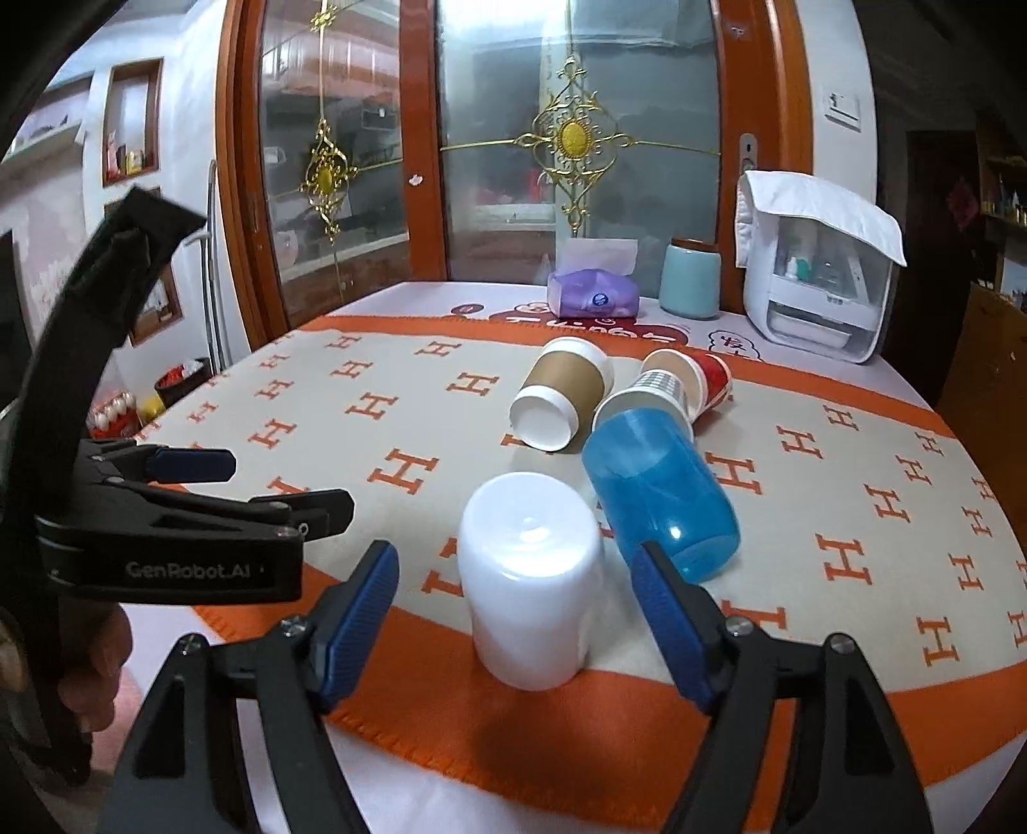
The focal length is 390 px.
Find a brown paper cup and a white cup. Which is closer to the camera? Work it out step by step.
Brown paper cup: pixel (562, 401), depth ≈ 28.7 cm
White cup: pixel (530, 578), depth ≈ 11.8 cm
Compare the depths: 11.8 < 28.7
Closer to the camera: white cup
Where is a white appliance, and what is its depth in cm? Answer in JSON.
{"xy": [822, 302], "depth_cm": 45.1}
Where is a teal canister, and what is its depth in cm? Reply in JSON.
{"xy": [690, 280], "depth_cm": 57.9}
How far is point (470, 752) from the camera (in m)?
0.136
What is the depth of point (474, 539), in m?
0.132
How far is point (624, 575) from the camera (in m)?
0.217
